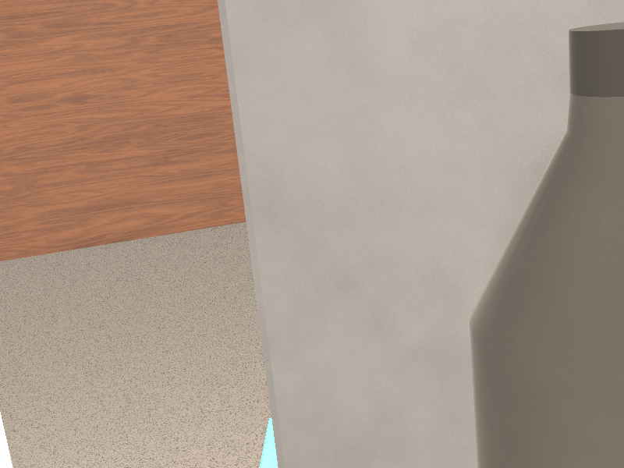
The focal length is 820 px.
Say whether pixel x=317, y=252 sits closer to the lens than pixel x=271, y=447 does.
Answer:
Yes.
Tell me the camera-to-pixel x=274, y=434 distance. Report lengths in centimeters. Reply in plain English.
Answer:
That's 37.1 centimeters.
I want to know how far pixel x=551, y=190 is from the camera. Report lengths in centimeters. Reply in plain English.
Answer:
Pixel x=551, y=190 sits about 21.3 centimeters away.
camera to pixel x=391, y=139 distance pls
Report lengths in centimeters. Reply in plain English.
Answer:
It's roughly 30.6 centimeters from the lens.
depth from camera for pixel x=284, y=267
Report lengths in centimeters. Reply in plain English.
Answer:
Maybe 34.0 centimeters.
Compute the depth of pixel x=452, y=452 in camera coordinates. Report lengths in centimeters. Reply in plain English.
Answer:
I'd estimate 33.4 centimeters.
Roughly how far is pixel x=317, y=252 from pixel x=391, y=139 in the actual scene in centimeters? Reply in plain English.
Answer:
Somewhere around 5.7 centimeters.
